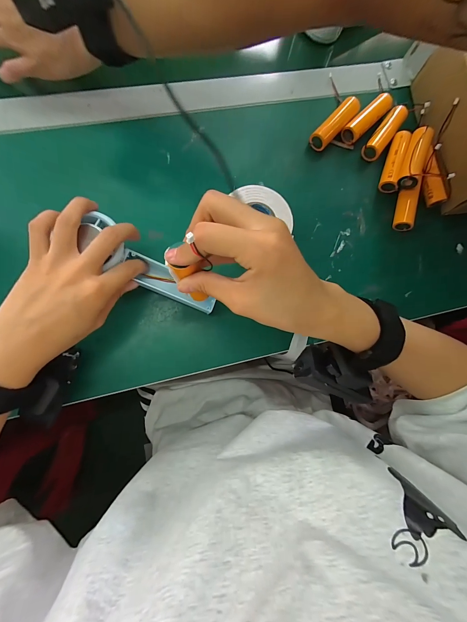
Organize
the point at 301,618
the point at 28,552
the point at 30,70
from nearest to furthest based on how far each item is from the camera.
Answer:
the point at 301,618
the point at 28,552
the point at 30,70

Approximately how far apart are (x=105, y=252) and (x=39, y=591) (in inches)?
10.31

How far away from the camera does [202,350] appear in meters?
0.29

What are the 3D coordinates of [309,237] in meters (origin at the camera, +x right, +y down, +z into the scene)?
(0.090, -0.088, 0.317)

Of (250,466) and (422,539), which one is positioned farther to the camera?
(250,466)

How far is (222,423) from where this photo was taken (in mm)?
343

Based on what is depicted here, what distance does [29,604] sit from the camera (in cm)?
18.5

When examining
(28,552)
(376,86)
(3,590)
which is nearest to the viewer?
(3,590)

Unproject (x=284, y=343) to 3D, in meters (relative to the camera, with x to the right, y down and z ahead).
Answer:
(0.056, 0.036, 0.296)

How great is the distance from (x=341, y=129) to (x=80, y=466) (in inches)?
42.39

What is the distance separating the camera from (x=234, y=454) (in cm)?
25.7

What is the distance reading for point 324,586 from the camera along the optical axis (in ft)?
0.51

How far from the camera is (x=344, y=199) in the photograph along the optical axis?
32.9cm

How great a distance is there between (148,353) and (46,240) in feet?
0.46

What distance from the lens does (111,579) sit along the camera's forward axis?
0.18 metres

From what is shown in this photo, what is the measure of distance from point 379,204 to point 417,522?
31.8 centimetres

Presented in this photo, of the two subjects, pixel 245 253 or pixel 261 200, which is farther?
pixel 261 200

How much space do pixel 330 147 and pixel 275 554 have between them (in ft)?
1.35

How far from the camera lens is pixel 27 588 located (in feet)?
0.63

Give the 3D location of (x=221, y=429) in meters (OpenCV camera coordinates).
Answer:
(-0.015, 0.148, 0.333)

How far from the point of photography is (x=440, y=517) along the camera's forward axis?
166 millimetres

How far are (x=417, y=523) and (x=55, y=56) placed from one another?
0.49 metres

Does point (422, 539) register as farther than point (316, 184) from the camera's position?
No
